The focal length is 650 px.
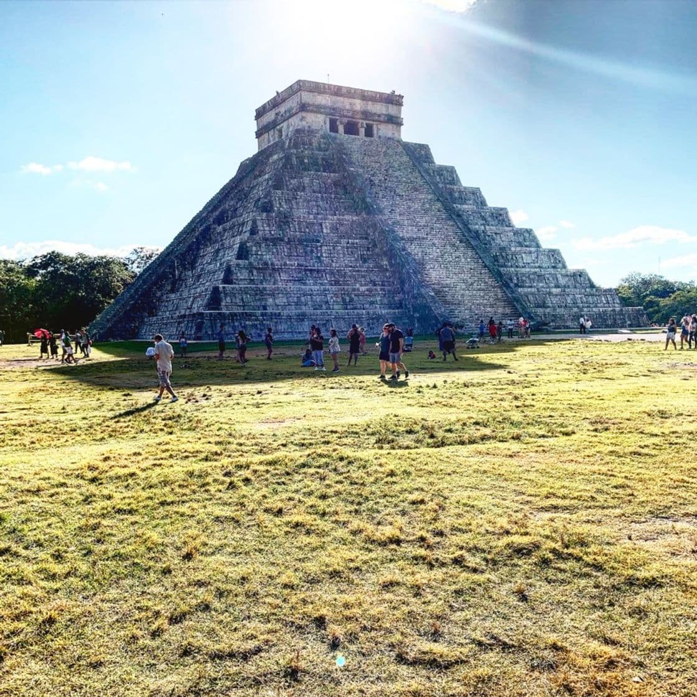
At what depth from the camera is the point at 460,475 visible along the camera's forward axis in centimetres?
728

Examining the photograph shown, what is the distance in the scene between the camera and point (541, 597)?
475 centimetres

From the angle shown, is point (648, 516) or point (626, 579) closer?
point (626, 579)

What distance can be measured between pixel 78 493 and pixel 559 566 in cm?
482

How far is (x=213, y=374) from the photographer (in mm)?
17625

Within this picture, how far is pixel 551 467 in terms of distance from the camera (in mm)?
7477

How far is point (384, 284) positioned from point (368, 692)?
30.6 m

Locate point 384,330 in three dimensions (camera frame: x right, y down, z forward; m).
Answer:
(0.87, -0.45, 15.96)

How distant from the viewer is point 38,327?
52281 millimetres

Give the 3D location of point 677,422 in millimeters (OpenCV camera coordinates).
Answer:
(4642, 1050, 9234)

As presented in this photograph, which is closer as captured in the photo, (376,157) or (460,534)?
(460,534)

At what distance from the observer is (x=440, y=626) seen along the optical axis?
4.45 m

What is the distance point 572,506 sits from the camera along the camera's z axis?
20.5 ft

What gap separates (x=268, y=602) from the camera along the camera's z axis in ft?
15.7

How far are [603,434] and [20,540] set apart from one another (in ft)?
23.2

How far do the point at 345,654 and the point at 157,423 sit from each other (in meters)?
6.98

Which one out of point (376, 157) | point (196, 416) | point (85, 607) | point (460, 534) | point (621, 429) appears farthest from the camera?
point (376, 157)

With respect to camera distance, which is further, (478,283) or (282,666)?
(478,283)

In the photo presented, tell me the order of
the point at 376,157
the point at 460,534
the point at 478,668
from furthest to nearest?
the point at 376,157 > the point at 460,534 > the point at 478,668

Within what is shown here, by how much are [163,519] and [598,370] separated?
12937 mm

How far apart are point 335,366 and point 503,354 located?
693 centimetres

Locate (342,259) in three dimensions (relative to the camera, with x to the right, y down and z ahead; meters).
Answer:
(-0.31, -4.66, 34.38)

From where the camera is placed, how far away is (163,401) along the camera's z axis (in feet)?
42.3
